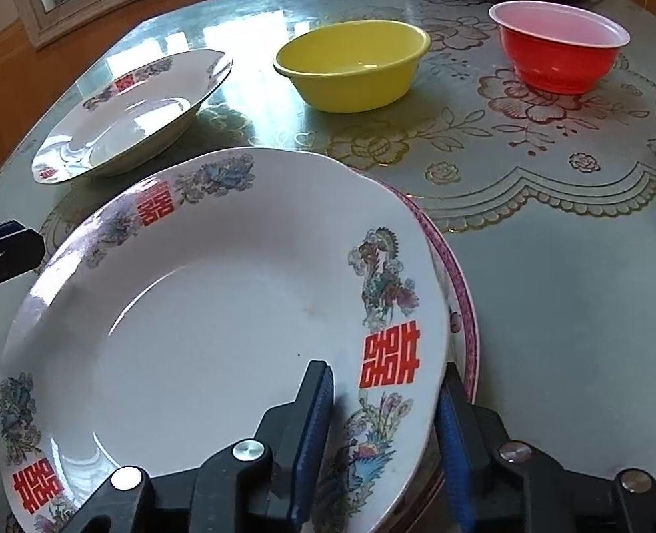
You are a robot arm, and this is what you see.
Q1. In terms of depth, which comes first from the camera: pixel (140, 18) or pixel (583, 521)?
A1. pixel (583, 521)

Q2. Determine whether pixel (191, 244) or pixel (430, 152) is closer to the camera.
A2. pixel (191, 244)

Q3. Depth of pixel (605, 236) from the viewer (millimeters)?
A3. 178

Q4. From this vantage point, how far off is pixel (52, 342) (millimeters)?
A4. 166

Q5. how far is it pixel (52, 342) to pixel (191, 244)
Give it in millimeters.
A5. 89

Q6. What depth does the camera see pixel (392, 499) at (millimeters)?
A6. 82

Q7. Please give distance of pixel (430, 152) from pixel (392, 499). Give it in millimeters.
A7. 211

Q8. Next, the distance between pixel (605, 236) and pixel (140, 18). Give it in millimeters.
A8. 1674

